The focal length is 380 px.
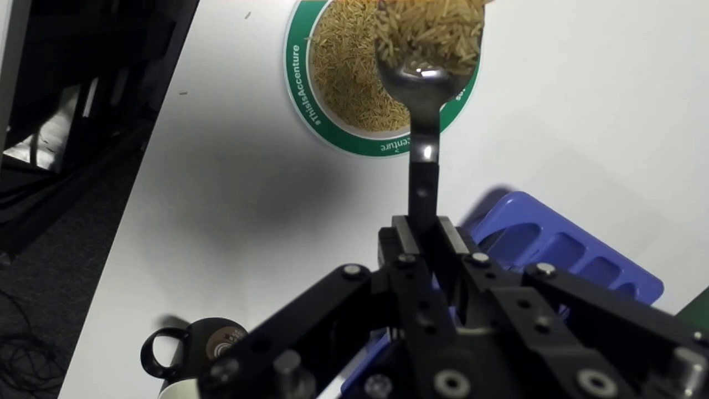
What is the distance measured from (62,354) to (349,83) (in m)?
1.733

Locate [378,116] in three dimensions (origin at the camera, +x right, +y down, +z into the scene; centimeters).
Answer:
(2.6, -7.3, 33.7)

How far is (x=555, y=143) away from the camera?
0.414 m

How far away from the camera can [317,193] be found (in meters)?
0.409

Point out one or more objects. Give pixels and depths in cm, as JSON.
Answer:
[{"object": "metal spoon", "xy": [425, 131], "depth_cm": 15.6}, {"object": "green-rimmed dish", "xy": [318, 118], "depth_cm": 32.3}]

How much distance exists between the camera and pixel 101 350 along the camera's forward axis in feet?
1.560

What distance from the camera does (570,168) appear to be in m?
0.430

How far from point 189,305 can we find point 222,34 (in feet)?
1.024

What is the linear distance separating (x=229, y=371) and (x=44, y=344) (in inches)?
72.11

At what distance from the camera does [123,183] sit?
1.209m

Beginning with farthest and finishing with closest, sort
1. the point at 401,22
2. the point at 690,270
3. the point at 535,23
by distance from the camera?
the point at 690,270, the point at 535,23, the point at 401,22

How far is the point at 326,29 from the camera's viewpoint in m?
0.299

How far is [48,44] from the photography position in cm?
45.8

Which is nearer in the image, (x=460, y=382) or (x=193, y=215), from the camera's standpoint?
(x=460, y=382)

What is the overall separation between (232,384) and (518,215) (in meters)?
0.376

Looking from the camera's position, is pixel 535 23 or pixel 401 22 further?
pixel 535 23

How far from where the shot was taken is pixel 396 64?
15.0cm

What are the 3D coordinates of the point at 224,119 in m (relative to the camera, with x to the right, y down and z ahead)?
(-0.119, -0.076, 0.363)
